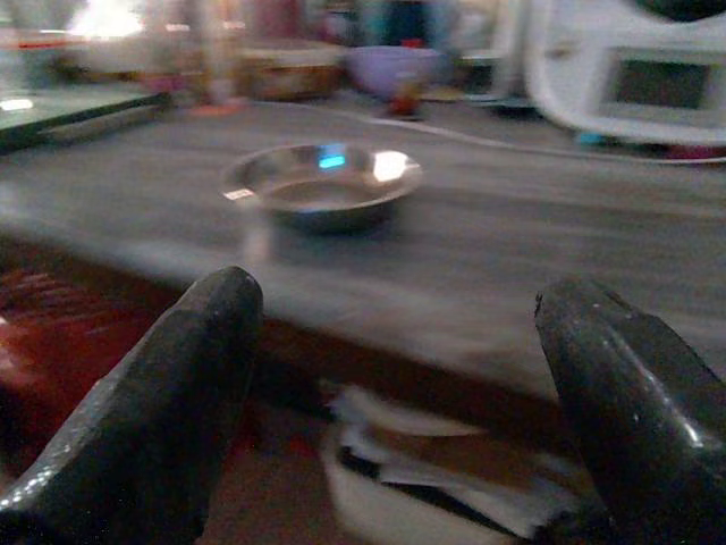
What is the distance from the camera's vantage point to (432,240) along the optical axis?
350mm

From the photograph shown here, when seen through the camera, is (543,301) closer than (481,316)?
Yes

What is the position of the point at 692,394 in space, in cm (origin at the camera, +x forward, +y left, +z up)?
(6.0, -4.4, -1.7)

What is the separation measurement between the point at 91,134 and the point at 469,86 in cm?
59.7

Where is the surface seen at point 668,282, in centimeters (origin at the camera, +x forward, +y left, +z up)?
(30.3, -20.6, -1.2)

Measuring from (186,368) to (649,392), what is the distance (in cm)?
6.5

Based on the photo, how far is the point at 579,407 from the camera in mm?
80

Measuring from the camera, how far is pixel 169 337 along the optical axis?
69 mm

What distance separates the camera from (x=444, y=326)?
26.5 cm

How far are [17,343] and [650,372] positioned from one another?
2.593 ft

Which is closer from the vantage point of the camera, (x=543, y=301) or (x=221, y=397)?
(x=221, y=397)

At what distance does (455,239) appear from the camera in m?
0.35

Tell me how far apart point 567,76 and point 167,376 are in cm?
60.9

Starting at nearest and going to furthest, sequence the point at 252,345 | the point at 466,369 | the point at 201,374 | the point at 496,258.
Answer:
the point at 201,374 → the point at 252,345 → the point at 466,369 → the point at 496,258

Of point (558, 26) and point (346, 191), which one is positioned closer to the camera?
point (346, 191)

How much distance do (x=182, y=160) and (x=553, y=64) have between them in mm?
453

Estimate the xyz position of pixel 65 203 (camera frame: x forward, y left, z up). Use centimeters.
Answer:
(40.3, 25.9, 5.3)

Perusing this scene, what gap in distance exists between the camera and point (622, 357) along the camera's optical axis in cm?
6.9

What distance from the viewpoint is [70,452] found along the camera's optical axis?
56 mm

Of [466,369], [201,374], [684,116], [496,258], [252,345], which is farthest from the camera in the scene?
[684,116]

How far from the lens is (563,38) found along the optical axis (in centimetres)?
54.0

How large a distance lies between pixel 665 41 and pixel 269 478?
94.8 cm

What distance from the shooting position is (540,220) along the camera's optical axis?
1.275 ft
